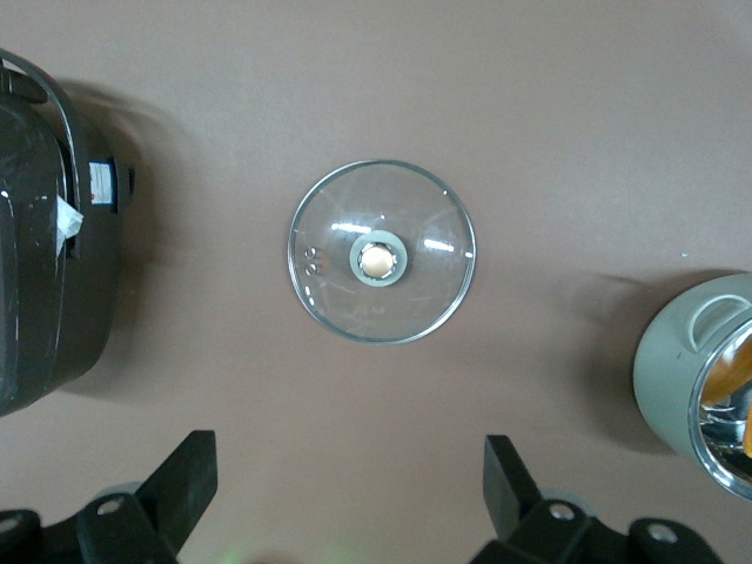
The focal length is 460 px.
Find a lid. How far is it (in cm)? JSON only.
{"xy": [382, 246], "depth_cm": 53.6}
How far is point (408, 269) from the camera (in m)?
0.596
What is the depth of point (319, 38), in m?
0.549
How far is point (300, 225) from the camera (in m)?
0.590
